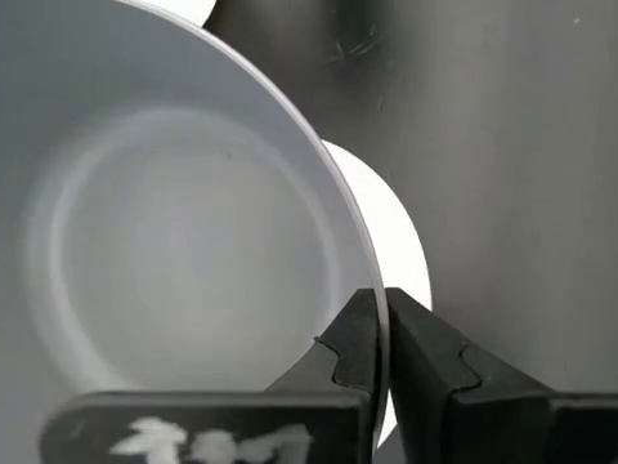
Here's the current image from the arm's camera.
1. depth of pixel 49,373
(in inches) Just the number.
6.3
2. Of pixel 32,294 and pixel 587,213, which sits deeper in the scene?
pixel 587,213
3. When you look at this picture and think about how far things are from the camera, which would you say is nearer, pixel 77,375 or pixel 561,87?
pixel 77,375
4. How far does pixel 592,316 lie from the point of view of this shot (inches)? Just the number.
8.4
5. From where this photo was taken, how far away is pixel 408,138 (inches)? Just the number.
10.3
